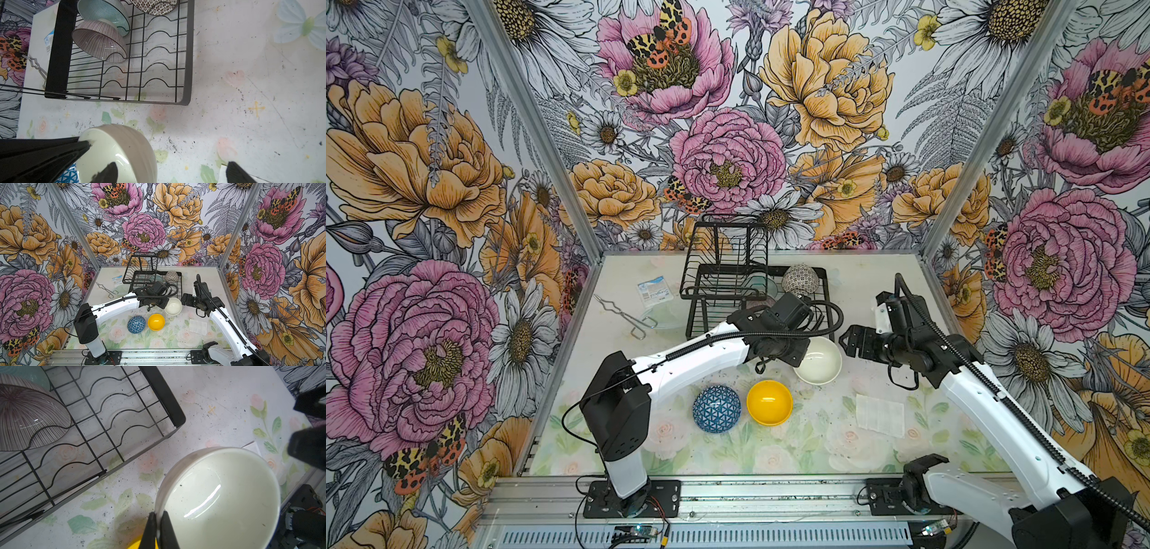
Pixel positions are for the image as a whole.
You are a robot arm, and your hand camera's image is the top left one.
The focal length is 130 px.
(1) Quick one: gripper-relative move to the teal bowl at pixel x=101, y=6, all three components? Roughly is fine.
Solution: left by 165 mm / up by 136 mm / forward by 300 mm
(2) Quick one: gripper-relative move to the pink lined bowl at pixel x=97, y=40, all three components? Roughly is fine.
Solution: left by 189 mm / up by 65 mm / forward by 290 mm
